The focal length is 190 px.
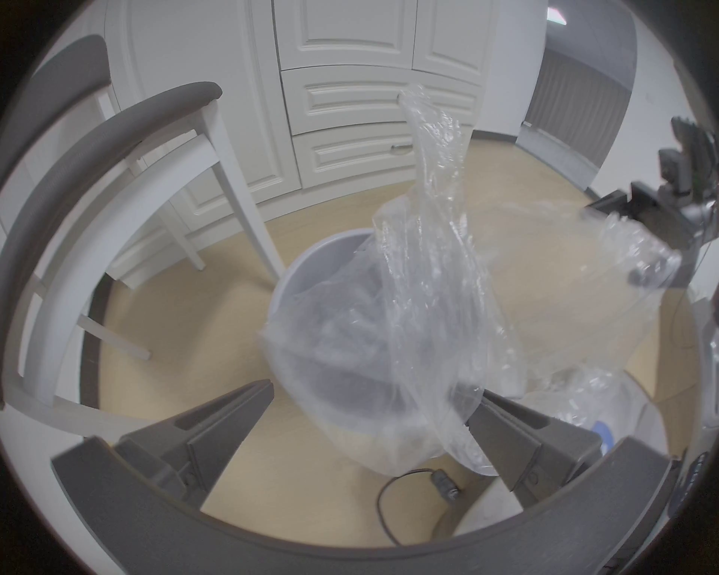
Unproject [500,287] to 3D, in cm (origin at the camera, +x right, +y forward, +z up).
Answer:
(40.4, 47.9, 0.3)

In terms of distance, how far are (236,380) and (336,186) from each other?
0.67 metres

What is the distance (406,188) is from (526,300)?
2.012 ft

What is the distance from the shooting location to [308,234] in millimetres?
594

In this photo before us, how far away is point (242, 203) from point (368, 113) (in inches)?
20.47

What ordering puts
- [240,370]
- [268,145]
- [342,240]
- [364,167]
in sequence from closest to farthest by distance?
[342,240], [240,370], [268,145], [364,167]

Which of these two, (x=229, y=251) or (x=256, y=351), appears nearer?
(x=256, y=351)

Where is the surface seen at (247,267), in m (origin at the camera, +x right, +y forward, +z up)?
(-0.331, 0.526, 0.064)

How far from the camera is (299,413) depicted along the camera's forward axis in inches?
13.09

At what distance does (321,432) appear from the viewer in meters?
0.31

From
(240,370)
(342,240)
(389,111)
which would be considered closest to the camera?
(342,240)

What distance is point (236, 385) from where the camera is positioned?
0.35m

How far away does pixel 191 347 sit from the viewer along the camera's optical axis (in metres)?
0.39

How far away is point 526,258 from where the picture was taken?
21.34 inches

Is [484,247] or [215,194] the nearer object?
[215,194]

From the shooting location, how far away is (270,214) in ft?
2.04

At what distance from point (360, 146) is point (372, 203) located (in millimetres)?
205

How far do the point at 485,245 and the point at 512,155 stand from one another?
5.053 ft

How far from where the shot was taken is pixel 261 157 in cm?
45.2

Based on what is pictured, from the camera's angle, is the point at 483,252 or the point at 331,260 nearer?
the point at 331,260

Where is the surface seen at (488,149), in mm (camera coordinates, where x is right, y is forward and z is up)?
(1066, 1196, 1142)

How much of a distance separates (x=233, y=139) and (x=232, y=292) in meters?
0.41

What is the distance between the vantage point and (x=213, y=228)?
0.54m
